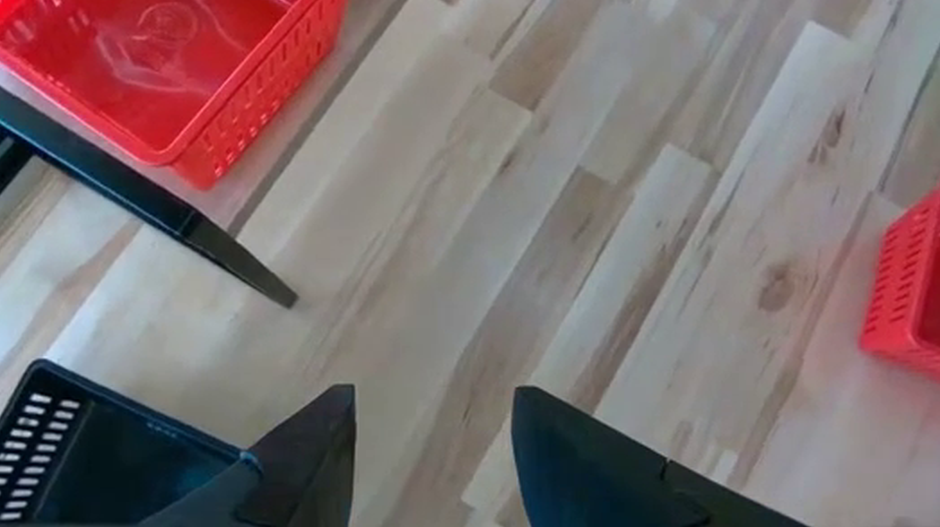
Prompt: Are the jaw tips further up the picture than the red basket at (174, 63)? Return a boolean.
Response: False.

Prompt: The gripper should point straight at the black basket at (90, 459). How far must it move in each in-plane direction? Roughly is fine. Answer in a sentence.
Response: That's 19 centimetres to the left and 15 centimetres down.

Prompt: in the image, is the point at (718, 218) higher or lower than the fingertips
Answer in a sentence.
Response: In the image, the point at (718, 218) appears higher than the fingertips.

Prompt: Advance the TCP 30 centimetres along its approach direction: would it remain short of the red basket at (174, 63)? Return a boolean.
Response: false

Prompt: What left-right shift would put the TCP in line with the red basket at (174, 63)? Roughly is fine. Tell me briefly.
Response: Something like 10 centimetres to the left.

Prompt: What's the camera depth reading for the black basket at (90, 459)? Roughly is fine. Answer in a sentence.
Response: Its depth is about 35 centimetres.

